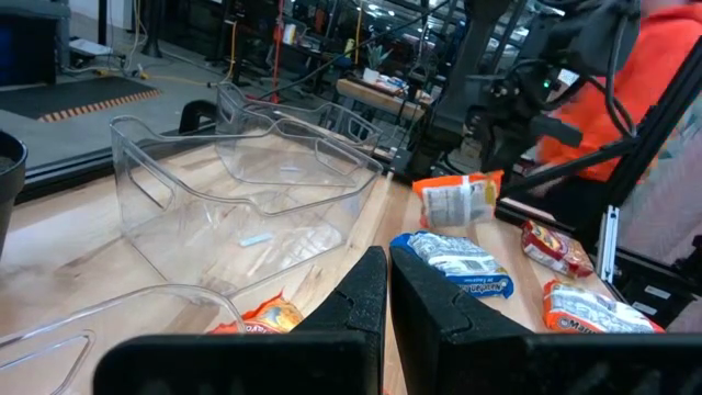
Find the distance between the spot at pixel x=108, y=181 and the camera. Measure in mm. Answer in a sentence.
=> I'd say 431 millimetres.
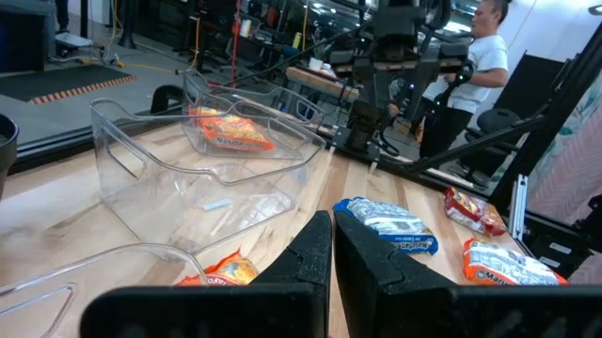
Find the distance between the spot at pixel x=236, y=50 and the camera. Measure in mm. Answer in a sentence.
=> I'd say 5029 millimetres.
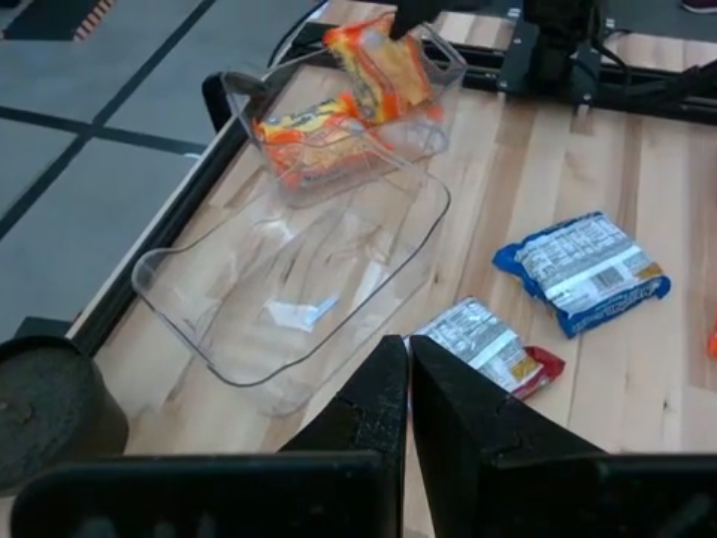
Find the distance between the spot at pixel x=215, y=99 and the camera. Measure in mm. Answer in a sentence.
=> I'd say 733 millimetres.
